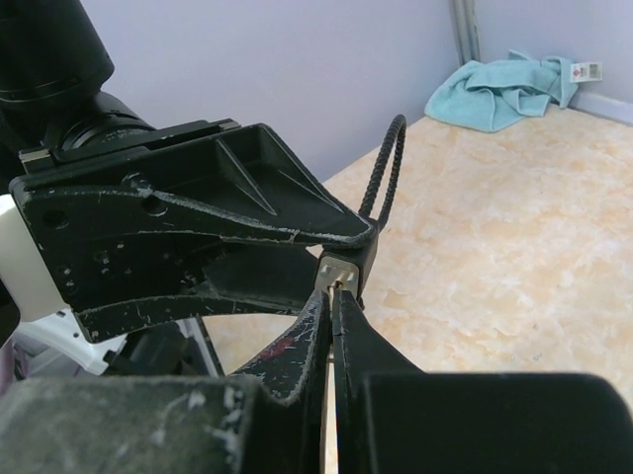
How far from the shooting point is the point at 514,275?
520 millimetres

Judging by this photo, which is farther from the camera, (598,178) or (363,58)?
(363,58)

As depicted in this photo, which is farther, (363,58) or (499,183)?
(363,58)

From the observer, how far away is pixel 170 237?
0.20m

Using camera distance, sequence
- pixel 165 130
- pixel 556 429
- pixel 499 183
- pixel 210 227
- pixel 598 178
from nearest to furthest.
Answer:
pixel 556 429
pixel 210 227
pixel 165 130
pixel 598 178
pixel 499 183

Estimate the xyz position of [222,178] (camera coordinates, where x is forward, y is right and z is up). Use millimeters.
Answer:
(190, -41, 26)

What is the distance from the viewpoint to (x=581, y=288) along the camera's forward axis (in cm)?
47.3

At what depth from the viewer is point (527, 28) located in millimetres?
738

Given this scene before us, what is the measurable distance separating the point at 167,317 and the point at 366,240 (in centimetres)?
9.9

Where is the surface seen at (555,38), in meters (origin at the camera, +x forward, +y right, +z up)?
(0.701, 0.409, 0.341)

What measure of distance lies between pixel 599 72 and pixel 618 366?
0.50m

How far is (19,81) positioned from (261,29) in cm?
55.2

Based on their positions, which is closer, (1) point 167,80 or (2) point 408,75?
(1) point 167,80

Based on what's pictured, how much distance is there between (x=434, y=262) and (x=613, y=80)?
429 mm

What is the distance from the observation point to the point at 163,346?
0.49 meters

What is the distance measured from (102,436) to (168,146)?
0.16m

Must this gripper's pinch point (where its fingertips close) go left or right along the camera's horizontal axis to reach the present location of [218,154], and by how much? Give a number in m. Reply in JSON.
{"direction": "left", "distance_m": 0.049}

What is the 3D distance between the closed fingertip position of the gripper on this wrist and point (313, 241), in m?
0.02

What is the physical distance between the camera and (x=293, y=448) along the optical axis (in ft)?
0.17

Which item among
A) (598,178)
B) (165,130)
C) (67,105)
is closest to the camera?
(165,130)

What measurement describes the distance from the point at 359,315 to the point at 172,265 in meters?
0.12

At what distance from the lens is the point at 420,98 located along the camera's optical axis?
89.7 centimetres

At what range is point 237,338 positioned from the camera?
627mm

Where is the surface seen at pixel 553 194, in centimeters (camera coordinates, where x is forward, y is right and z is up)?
(58.7, 33.9, 6.2)

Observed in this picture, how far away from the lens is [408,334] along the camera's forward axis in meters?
0.52

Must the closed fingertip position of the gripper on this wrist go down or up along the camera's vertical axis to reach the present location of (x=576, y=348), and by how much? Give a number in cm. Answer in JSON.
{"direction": "down", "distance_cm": 9.6}

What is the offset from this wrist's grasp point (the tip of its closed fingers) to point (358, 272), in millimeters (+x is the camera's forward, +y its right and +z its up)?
(11, 9, 8)
